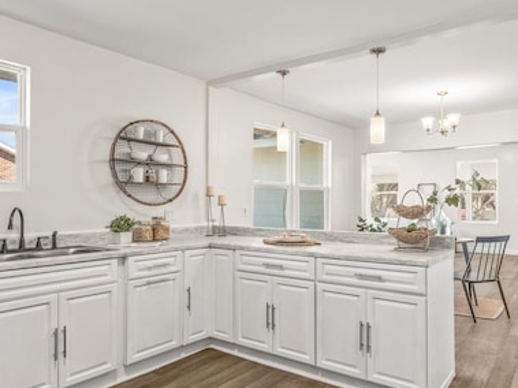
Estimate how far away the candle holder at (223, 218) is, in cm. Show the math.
Opposite edges: (223, 203), (223, 236)
Physical span ≈ 34.7 cm
Span in pixels = 236 - 203 = 33 px
Focal length ≈ 430 px
Depth = focal length * physical span / span in pixels = 430 * 34.7 / 33 = 452.2 cm
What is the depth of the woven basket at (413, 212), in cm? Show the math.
Opposite edges: (392, 209), (431, 209)
Physical span ≈ 27.0 cm
Span in pixels = 431 - 392 = 39 px
Depth = focal length * physical span / span in pixels = 430 * 27.0 / 39 = 297.7 cm
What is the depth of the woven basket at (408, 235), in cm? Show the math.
Opposite edges: (388, 234), (434, 234)
Physical span ≈ 31.4 cm
Span in pixels = 434 - 388 = 46 px
Depth = focal length * physical span / span in pixels = 430 * 31.4 / 46 = 293.5 cm
